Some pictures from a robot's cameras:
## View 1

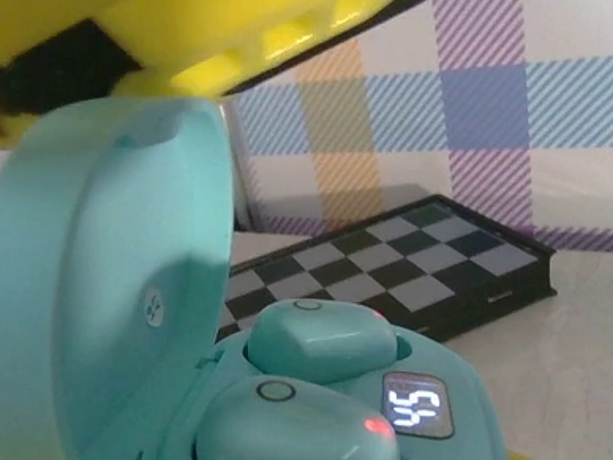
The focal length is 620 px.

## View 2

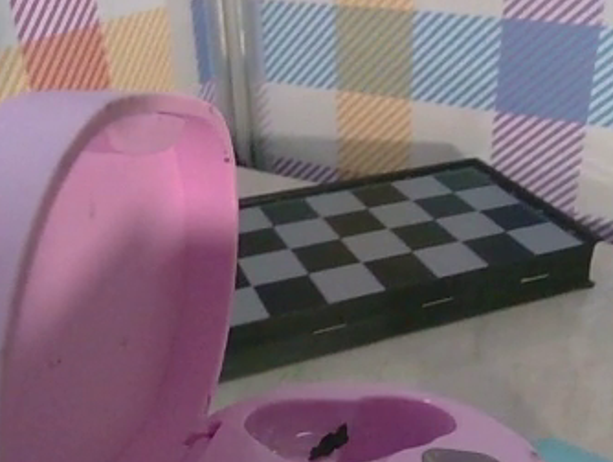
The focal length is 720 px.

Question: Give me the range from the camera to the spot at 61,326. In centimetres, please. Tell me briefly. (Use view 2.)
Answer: Around 6.5 cm.

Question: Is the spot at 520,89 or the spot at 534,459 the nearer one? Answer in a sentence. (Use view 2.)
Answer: It looks like the spot at 534,459 is nearer.

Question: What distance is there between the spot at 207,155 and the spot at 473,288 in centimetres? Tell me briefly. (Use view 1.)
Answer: Just about 42.2 cm.

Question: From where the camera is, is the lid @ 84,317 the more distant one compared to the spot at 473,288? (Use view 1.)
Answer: no

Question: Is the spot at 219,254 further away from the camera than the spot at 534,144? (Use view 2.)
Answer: no

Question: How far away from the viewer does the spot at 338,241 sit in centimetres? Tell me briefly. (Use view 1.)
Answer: Roughly 60.7 cm.

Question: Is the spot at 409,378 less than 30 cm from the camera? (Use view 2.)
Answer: no

